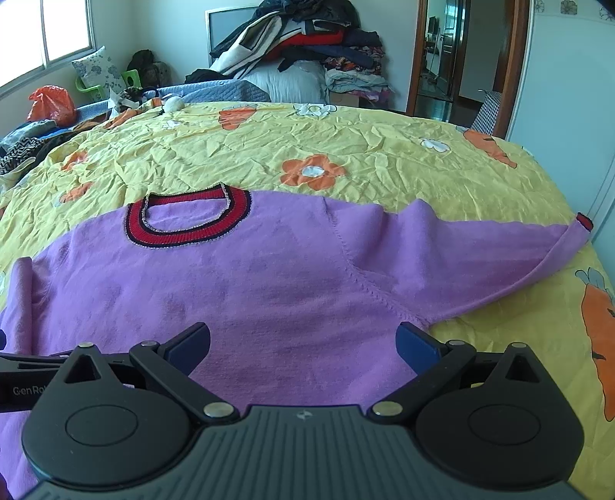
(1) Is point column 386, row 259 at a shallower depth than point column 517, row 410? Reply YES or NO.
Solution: NO
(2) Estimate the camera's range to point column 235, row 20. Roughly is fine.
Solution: about 177 cm
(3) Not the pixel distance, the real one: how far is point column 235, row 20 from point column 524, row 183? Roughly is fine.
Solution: about 253 cm
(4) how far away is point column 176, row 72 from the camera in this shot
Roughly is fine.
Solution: about 222 cm
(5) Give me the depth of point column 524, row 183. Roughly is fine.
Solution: about 40 cm
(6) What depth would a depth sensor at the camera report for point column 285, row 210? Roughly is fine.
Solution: about 34 cm
